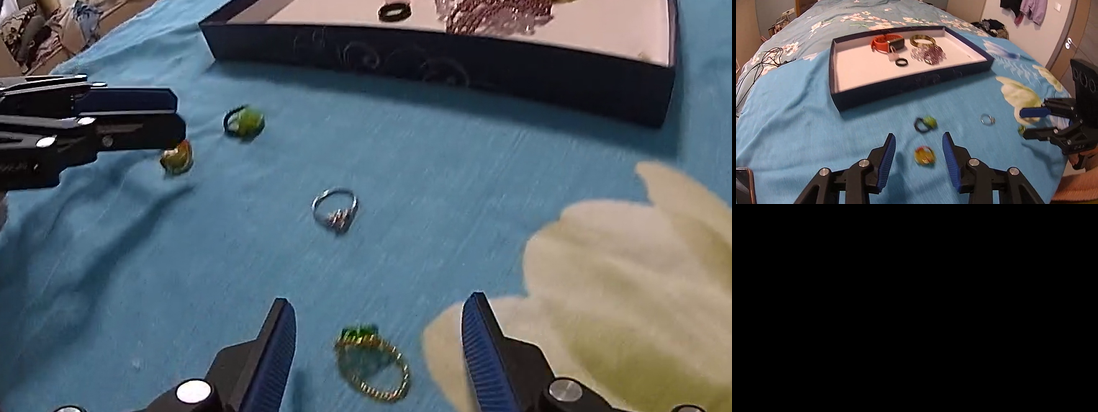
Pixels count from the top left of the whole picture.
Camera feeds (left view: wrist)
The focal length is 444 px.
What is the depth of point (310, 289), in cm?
15.2
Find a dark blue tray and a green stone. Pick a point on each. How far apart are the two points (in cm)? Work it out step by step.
Dark blue tray: at (444, 75), depth ≈ 21.1 cm
Green stone: at (372, 362), depth ≈ 12.9 cm
Offset in the image plane ≈ 11.6 cm
Depth offset = 21.1 − 12.9 = 8.2 cm
Distance = √(offset in the image plane² + depth offset²) = √(11.6² + 8.2²) = 14.2 cm
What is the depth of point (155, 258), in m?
0.179
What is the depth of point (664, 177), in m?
0.147
